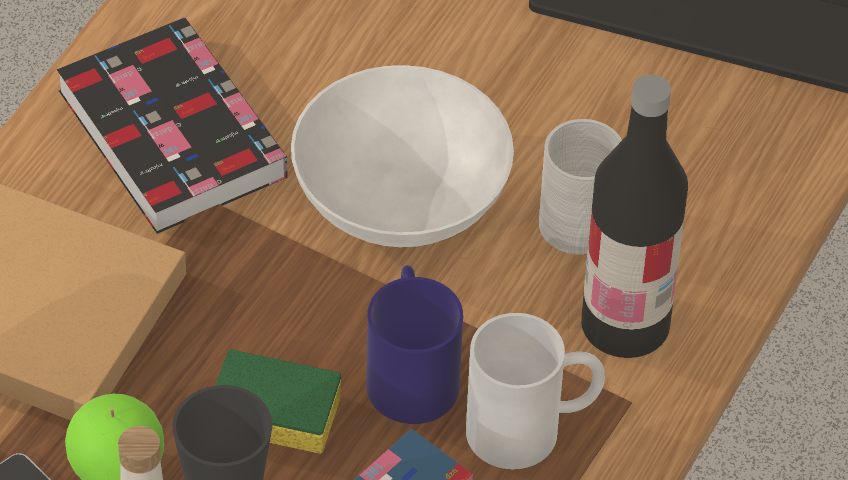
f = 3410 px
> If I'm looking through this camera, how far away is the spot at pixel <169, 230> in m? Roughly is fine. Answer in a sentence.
The depth of the spot at pixel <169, 230> is 3.0 metres.
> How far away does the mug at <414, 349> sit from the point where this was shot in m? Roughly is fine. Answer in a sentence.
The range from the camera to the mug at <414, 349> is 2.9 metres.
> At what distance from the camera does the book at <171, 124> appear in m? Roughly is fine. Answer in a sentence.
The camera is separated from the book at <171, 124> by 3.0 metres.
